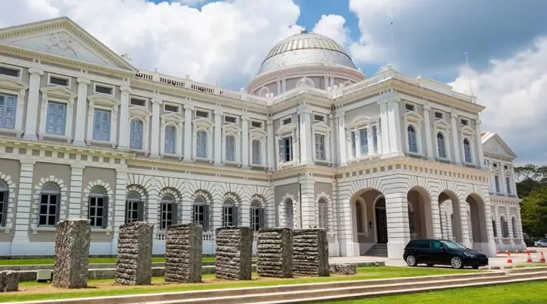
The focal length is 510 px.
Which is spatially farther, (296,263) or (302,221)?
(302,221)

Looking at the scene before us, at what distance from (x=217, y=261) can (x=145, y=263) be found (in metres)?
2.92

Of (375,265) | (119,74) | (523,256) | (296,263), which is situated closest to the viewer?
(296,263)

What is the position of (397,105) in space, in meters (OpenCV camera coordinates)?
(7.73, -2.93, 32.80)

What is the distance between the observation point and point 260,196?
3675 centimetres

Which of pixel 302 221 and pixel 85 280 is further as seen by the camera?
pixel 302 221

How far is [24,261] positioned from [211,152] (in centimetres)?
1524

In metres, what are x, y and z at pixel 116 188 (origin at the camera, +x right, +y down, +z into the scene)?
(-9.01, 2.11, 28.89)

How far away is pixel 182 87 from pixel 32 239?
44.4 ft

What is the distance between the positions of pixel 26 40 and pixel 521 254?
38.1 meters

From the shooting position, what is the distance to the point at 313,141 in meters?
35.2

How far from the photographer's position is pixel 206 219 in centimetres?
3400

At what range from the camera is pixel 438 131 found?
3626cm

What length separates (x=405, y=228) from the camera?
3151 centimetres

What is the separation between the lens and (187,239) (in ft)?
50.8

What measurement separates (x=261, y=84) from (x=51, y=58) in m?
20.5

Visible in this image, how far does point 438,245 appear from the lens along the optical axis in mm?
24271

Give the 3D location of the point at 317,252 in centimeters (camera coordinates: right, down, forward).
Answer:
(155, 355, 1854)

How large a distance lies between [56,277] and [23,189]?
13906mm

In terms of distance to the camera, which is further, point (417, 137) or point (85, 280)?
point (417, 137)

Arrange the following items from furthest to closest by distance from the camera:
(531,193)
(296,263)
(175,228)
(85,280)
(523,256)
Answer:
(531,193)
(523,256)
(296,263)
(175,228)
(85,280)

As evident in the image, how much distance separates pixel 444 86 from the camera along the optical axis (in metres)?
37.8

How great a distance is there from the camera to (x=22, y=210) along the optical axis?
2549 centimetres
